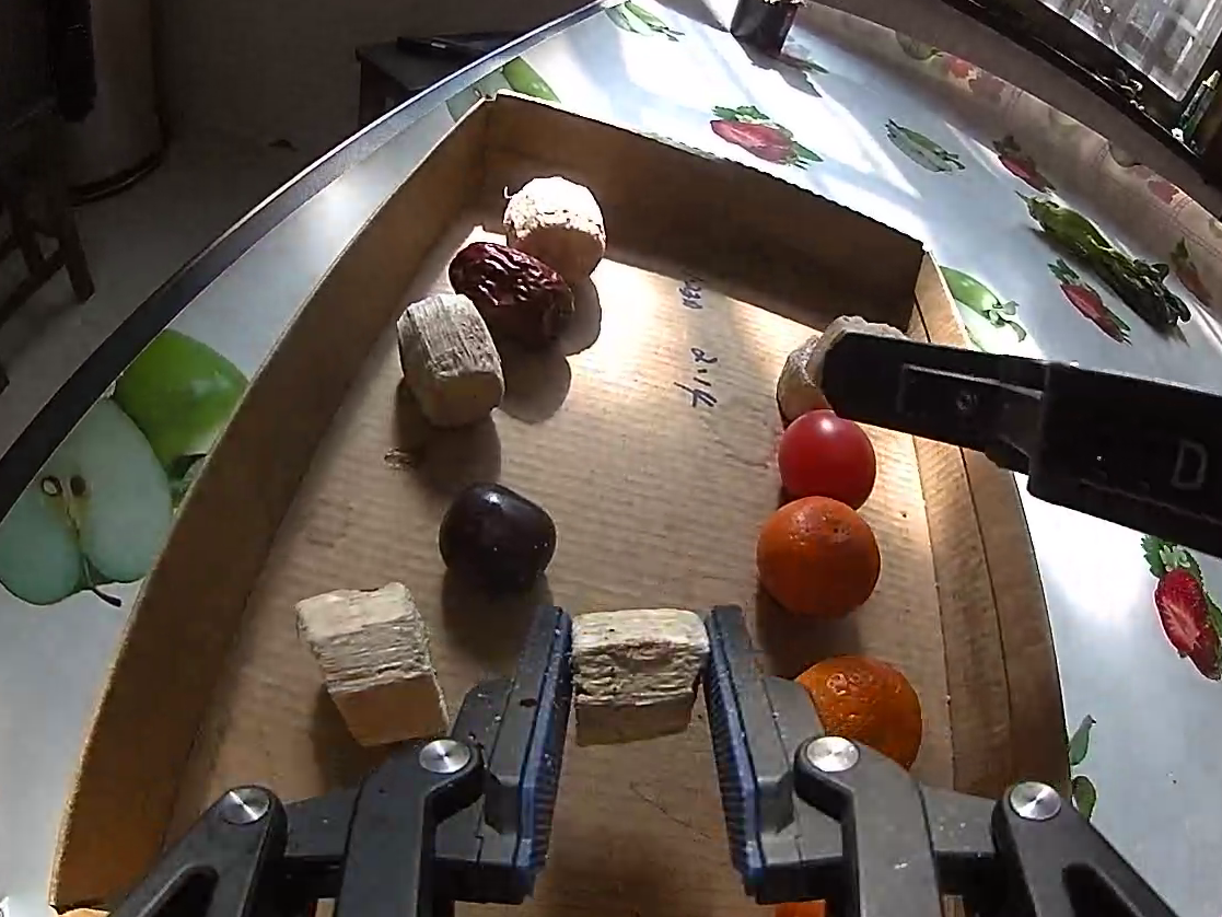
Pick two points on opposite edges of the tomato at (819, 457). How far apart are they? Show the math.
Real size ≈ 3.0 cm
Edge pixels: (776, 453), (877, 463)
Apparent size = √((877 − 776)² + (463 − 453)²) = 101 px
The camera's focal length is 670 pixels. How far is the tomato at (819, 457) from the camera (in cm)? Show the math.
Depth = focal length × real size / apparent size = 670 × 3.0 / 101 = 19.9 cm
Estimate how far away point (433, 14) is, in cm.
119.9
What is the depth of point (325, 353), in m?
0.17
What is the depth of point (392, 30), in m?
1.24
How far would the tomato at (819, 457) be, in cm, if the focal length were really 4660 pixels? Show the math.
Depth = focal length × real size / apparent size = 4660 × 3.0 / 101 = 138.4 cm
